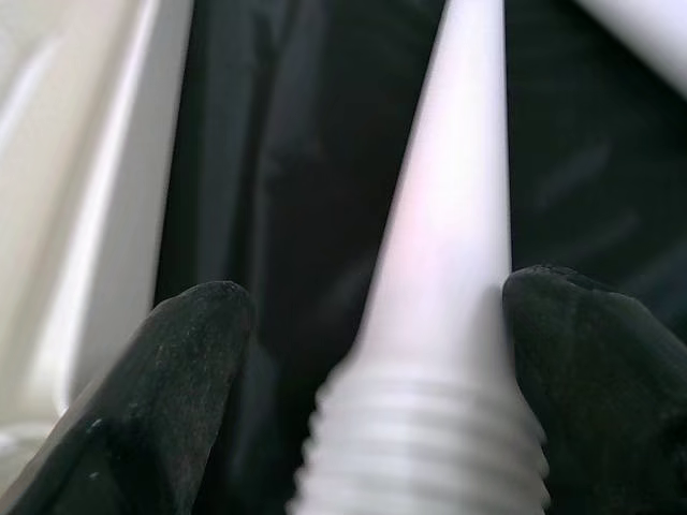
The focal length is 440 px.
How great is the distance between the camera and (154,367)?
61mm

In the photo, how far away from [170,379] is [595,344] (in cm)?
6.4

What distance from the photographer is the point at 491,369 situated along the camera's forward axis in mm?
89

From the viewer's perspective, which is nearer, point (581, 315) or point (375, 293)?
point (581, 315)

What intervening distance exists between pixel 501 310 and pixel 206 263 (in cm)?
9.7

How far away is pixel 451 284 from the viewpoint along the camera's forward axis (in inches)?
3.97

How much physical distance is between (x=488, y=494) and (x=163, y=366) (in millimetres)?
60

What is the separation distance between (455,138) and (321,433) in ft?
0.308

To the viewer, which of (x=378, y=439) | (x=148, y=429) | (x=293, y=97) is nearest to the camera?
(x=148, y=429)

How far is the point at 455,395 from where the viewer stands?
84 millimetres

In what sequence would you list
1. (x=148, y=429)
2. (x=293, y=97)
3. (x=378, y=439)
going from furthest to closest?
(x=293, y=97) → (x=378, y=439) → (x=148, y=429)

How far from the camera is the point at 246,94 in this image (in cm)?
19.9

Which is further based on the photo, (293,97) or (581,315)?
(293,97)

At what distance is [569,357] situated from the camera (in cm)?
7.3

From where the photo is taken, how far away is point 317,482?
0.277 feet

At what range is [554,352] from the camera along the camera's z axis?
77 millimetres

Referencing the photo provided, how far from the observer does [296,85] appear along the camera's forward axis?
0.205 metres

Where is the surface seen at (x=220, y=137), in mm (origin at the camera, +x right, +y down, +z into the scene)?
(-54, -49, 185)

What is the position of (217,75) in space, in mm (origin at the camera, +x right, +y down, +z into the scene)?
(-63, -86, 211)

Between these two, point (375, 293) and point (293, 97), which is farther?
point (293, 97)

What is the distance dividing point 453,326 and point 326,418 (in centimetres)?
3.4

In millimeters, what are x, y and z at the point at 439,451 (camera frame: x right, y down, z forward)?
(17, 36, 77)

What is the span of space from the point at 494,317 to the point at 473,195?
3.7 centimetres
